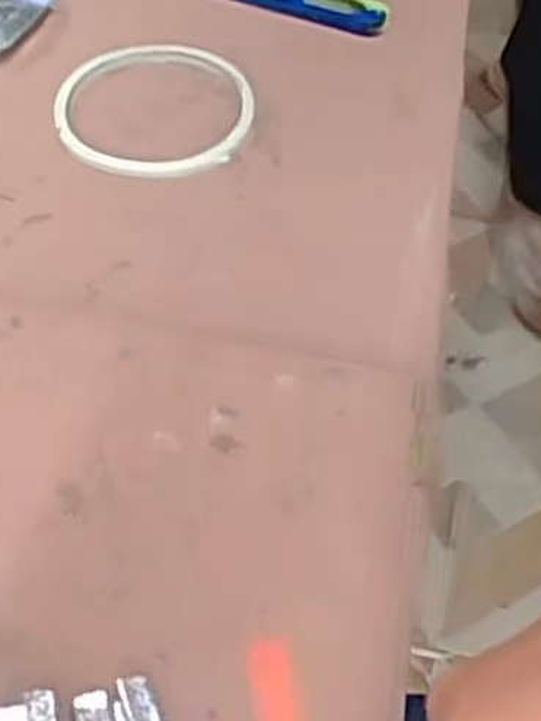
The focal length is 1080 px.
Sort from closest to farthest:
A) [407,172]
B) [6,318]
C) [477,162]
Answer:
1. [6,318]
2. [407,172]
3. [477,162]

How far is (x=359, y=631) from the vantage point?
0.31 m

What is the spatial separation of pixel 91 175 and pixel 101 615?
20.9cm

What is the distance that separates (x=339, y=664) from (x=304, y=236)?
0.20 meters

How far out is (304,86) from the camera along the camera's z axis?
505 millimetres

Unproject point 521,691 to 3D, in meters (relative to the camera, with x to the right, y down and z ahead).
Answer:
(0.055, 0.073, 0.253)

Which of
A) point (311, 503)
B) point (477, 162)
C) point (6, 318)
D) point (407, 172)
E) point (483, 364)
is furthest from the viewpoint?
point (477, 162)

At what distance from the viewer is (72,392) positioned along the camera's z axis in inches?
14.01

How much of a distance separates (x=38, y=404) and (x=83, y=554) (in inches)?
2.19

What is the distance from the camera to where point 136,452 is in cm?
34.5

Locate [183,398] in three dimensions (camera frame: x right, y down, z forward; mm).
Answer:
(-29, 12, 357)

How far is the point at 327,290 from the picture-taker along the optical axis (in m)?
0.42

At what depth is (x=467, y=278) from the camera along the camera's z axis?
141.5 cm

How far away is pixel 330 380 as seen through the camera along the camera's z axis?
370 mm

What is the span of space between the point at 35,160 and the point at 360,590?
240mm

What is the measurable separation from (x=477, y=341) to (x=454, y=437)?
0.13m

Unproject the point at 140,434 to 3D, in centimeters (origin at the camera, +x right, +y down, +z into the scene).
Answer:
(-4.2, 2.4, 34.8)

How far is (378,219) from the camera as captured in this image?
0.45 meters

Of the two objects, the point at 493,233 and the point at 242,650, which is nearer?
the point at 242,650

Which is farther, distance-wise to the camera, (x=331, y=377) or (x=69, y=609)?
(x=331, y=377)

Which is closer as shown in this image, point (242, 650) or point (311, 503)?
point (242, 650)

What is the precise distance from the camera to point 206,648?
307 millimetres

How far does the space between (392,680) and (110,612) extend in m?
0.08
